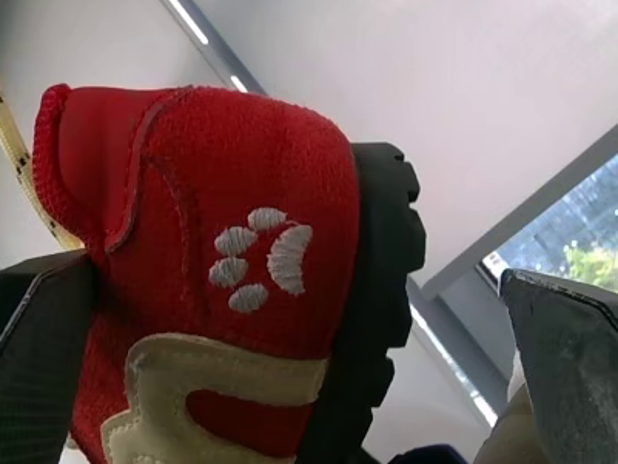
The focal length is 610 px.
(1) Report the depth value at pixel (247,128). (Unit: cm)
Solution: 10.0 centimeters
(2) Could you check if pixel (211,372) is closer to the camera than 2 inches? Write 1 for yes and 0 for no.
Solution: 0
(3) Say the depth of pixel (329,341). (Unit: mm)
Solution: 99 millimeters
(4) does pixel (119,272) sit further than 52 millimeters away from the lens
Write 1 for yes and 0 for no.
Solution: 1
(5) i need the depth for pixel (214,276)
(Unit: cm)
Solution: 9.6 centimeters
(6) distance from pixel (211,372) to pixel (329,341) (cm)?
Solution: 2.0 centimeters
